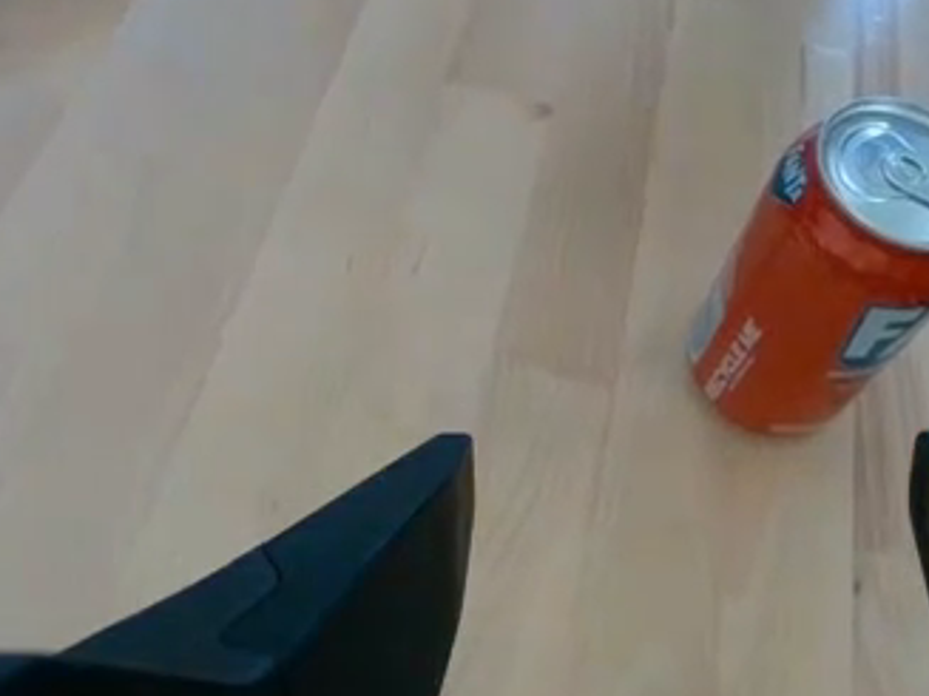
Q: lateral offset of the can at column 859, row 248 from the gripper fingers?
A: To be in line with the can at column 859, row 248, the fingertips should slide 6.0 centimeters to the right.
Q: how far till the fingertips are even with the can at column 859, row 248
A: The approach depth from the fingertips to the can at column 859, row 248 is about 14.6 centimeters.
